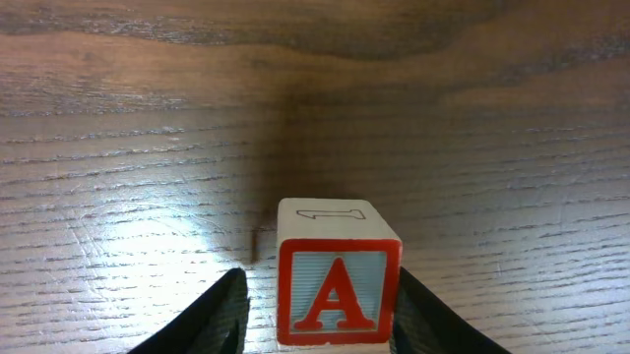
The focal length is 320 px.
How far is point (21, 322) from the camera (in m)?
0.103
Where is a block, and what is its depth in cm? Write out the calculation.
Pixel: (340, 245)
Edges: (279, 271), (398, 272)
Span in pixels = √((398 − 279)² + (272 − 271)²) = 119 px
Actual span ≈ 2.8 cm
Distance = focal length × actual span ÷ span in pixels = 320 × 2.8 ÷ 119 = 7.5 cm
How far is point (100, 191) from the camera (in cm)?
9.6
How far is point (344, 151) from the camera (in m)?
0.101
